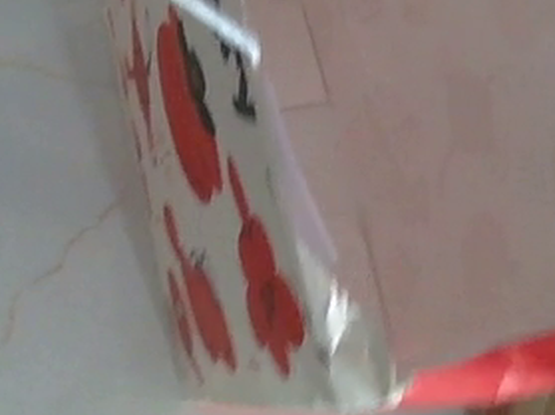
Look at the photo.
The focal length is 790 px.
<question>Tell me the depth offset from the surface at (554, 350) to the surface at (243, 390).</question>
<answer>roughly 9.2cm</answer>
<question>Along the viewing direction, how far away is the surface at (398, 372)?</question>
<answer>roughly 13.9cm</answer>
<question>When you look at this picture and think about how far things are from the camera, which would you say is nearer, the surface at (227, 346) or the surface at (172, 330)?</question>
<answer>the surface at (227, 346)</answer>
<question>For this image, is the surface at (554, 338) less than 28cm away from the camera?</question>
<answer>yes</answer>
<question>Please report the distance between the lens and the surface at (195, 189).</question>
<answer>roughly 23.4cm</answer>
<question>Say how far the surface at (554, 338) is from the surface at (243, 390).</question>
<answer>roughly 11.7cm</answer>
